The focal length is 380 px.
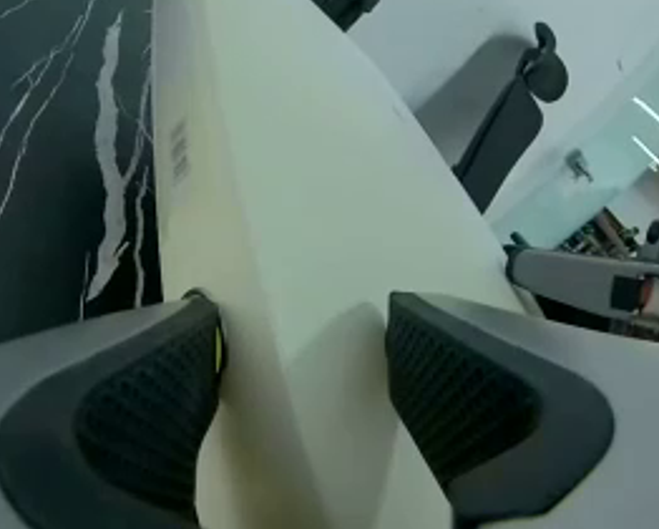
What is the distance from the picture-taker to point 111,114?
240 millimetres

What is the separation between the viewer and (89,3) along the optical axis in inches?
10.75

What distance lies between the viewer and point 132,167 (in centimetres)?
23.4

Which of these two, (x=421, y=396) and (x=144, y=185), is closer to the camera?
(x=421, y=396)

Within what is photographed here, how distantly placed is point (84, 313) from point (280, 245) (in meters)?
0.129

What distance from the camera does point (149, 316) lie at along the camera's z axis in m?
0.084

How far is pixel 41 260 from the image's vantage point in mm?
166

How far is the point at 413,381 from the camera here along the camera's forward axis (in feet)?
0.334

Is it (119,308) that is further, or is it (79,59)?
(79,59)

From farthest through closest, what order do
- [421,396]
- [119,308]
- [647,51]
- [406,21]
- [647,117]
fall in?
1. [647,117]
2. [647,51]
3. [406,21]
4. [119,308]
5. [421,396]

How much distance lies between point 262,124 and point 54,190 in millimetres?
155

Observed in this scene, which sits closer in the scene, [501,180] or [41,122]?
[41,122]

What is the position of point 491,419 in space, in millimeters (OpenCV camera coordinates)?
(30, 31, 73)

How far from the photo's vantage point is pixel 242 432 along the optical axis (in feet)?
0.335

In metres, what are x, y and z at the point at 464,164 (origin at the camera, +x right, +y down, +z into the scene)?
(0.371, -0.253, 0.990)

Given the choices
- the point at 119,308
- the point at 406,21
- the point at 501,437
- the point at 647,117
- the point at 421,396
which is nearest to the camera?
the point at 501,437

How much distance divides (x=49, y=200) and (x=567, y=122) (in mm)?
1783

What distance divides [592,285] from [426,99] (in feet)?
3.508

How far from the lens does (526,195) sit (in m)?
1.688

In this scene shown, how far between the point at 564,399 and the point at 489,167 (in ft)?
3.832

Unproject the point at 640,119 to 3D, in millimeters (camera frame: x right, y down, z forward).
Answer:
(1656, -614, 1609)

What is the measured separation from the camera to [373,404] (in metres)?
0.113
